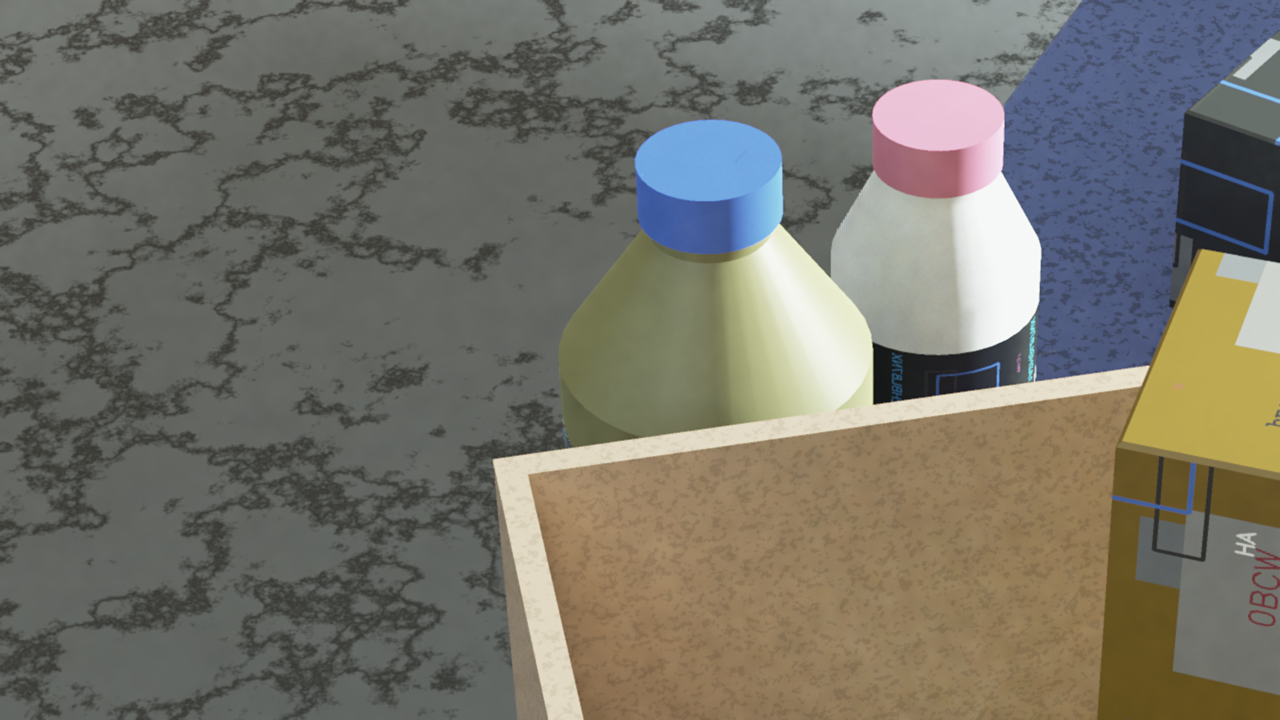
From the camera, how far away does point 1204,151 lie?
2.597 ft

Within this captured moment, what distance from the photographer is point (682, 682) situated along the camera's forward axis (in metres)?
0.635

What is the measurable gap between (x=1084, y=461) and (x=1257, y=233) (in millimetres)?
199

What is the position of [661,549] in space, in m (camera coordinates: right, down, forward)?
(0.004, 0.039, 0.611)

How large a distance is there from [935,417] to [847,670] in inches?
2.70

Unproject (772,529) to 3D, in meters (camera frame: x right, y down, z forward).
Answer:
(0.027, 0.035, 0.613)

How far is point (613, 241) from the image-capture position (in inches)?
80.06

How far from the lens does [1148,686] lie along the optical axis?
48.2cm

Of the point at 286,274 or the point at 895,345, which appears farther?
the point at 286,274

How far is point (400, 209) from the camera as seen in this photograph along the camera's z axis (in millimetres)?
2076

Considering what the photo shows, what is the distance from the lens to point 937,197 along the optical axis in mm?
679

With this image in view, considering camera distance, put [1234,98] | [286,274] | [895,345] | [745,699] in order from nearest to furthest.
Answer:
[745,699] < [895,345] < [1234,98] < [286,274]

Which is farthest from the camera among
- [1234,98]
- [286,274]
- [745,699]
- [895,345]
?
[286,274]

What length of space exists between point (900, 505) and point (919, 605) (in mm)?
29

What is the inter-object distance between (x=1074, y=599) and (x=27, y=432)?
1343 mm

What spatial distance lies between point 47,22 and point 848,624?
1.770 meters

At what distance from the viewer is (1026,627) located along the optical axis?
64.2cm

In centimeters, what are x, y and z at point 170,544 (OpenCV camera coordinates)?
(-28.3, 11.1, 180.0)

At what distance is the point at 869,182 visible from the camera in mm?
697

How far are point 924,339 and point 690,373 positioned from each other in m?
0.097

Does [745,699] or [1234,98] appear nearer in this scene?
[745,699]

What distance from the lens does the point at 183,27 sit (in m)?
2.286

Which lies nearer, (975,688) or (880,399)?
(975,688)
